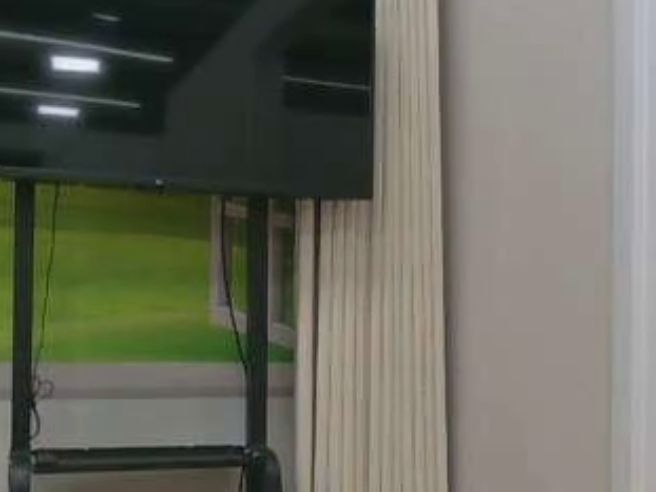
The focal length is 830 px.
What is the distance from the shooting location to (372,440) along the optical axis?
187.7 cm

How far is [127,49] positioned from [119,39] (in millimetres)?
26

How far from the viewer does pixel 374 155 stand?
1864mm

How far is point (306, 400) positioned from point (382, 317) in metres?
0.260

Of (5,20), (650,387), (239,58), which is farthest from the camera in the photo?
(239,58)

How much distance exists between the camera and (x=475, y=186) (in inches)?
75.64

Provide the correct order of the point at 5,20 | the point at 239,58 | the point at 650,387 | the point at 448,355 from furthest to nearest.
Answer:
1. the point at 448,355
2. the point at 239,58
3. the point at 5,20
4. the point at 650,387

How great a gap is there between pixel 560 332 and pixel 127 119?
95.1 cm

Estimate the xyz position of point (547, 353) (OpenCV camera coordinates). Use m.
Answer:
(0.433, 0.215, 1.648)

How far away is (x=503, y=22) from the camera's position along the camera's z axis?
185.3 centimetres

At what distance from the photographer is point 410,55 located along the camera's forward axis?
6.606ft

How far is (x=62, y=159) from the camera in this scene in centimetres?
162.2

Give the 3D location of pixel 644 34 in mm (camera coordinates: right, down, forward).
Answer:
(529, -350, 1460)

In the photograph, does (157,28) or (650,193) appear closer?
(650,193)

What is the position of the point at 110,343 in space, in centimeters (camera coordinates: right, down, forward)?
(-49.7, 22.2, 185.3)

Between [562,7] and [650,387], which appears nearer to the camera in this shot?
[650,387]

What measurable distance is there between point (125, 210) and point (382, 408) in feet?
2.456

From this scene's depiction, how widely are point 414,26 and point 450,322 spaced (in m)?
0.703

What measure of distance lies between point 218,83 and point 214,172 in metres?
0.185

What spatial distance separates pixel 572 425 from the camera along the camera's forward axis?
155.6 cm

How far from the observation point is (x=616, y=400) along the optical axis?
1.437 meters

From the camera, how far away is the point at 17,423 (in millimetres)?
1641

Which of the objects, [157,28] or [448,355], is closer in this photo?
[157,28]
